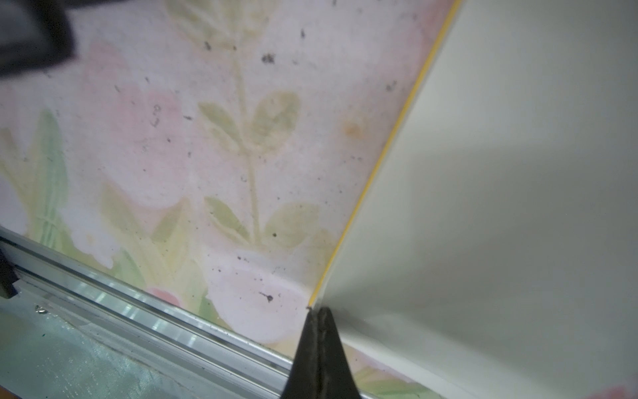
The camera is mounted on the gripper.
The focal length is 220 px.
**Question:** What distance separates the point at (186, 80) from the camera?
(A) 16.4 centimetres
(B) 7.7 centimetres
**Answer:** (B)

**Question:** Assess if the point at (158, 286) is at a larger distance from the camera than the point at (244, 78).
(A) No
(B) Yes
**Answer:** (B)

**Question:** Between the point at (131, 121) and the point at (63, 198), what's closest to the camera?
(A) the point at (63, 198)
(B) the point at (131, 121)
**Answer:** (B)

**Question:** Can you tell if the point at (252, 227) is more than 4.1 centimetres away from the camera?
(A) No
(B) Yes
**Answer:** (B)

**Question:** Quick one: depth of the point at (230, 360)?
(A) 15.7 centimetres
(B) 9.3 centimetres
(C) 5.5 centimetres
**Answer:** (A)

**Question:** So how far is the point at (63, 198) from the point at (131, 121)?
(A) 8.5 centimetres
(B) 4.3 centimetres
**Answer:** (A)

